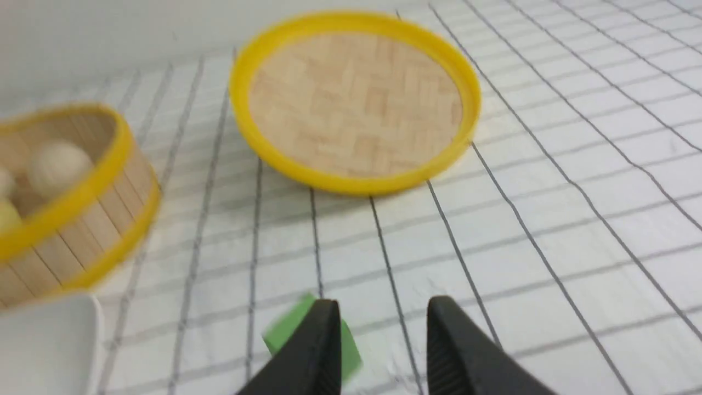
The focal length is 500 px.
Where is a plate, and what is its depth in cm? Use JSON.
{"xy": [354, 89], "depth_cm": 47.8}
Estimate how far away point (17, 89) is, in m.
0.75
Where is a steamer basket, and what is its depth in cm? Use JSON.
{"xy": [81, 231], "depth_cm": 37.4}
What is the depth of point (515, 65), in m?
0.53
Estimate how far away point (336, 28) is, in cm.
50.9
